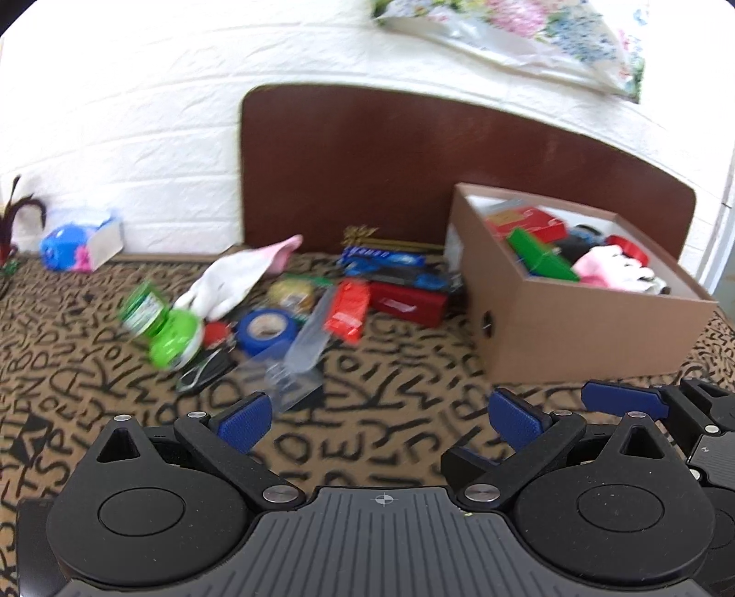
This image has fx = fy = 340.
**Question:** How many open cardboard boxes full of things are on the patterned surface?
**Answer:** There is one open cardboard box with things in it.

**Question:** From this vantage point, how far off is the brown board seen at [413, 175] in centimetres? Leave out the unit.
**Answer:** 45.8

**Question:** Does the gap between the lens and the patterned cloth seen at [138, 391] exceed 46cm?
**Answer:** No.

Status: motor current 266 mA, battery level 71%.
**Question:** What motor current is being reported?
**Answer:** The motor current is 266 mA.

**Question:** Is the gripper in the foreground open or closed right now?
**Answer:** It looks open.

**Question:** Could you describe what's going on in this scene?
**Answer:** A dark grey robot gripper with blue pads faces a brown and black patterned surface strewn with small items, including a roll of blue tape, a green-and-clear container and some red packets. An open cardboard box full of more items sits on the right. Behind them are a dark brown board and a white brick wall.

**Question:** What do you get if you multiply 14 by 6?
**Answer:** 14 multiplied by 6 is 84.

**Question:** I'd like the distance from the camera to pixel [422, 149]. Use centimetres. Leave out the unit.
**Answer:** 43.8

**Question:** Between the patterned cloth seen at [138, 391] and the red packet seen at [349, 310], what's the distance in centimetres? Leave out the unit.
**Answer:** 22.9

